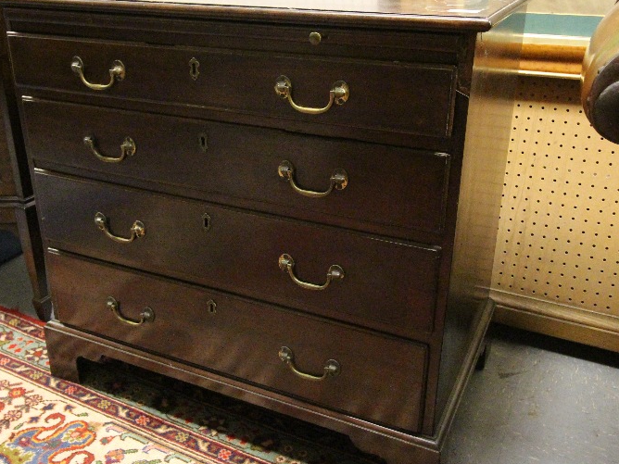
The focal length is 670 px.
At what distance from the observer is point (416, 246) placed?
1.19m

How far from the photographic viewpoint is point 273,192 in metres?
1.26

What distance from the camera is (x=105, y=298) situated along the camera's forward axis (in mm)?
1585

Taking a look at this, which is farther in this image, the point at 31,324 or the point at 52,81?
the point at 31,324

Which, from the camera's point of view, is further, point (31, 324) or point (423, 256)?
point (31, 324)

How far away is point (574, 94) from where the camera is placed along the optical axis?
171 cm

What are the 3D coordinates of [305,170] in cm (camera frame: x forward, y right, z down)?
(123, -1, -11)

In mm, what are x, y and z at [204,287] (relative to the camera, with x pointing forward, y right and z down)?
(1445, -229, 121)

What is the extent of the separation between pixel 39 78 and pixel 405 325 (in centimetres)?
92

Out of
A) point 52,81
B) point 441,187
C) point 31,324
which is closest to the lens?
point 441,187

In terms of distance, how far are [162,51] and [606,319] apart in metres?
1.38

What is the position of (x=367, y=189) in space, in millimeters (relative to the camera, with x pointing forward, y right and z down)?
(1183, 102, -75)

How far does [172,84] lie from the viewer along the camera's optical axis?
127cm

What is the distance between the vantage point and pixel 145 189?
4.61 ft

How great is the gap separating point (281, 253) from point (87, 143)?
1.59 ft

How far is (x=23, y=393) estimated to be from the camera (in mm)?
1685

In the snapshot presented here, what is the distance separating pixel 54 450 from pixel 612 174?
4.96 feet

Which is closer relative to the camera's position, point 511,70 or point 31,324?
point 511,70

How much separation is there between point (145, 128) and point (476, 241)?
72cm

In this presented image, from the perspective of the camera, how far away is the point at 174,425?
159 cm

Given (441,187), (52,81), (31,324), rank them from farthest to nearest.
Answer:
(31,324) > (52,81) > (441,187)

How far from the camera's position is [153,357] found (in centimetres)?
159

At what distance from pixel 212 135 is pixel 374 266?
40cm
